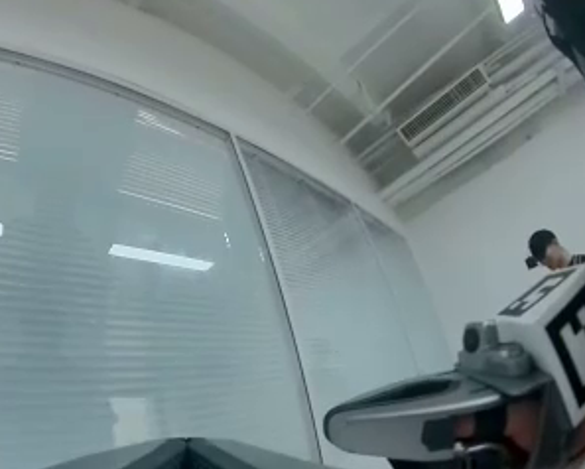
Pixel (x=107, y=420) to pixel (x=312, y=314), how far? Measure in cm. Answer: About 79.1 centimetres, straight-line.
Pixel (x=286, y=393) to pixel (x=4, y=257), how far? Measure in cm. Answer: About 78.8 centimetres, straight-line.
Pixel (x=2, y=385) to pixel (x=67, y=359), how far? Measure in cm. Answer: About 12.9 centimetres, straight-line.
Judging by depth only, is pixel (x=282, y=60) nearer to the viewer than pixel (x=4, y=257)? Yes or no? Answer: No.
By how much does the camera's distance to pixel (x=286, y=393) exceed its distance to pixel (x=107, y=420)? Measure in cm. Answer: About 38.3 centimetres.
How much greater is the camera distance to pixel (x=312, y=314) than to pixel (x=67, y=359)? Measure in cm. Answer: Around 68.1 centimetres, I think.
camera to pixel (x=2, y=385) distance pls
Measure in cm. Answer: Around 28.4 centimetres.
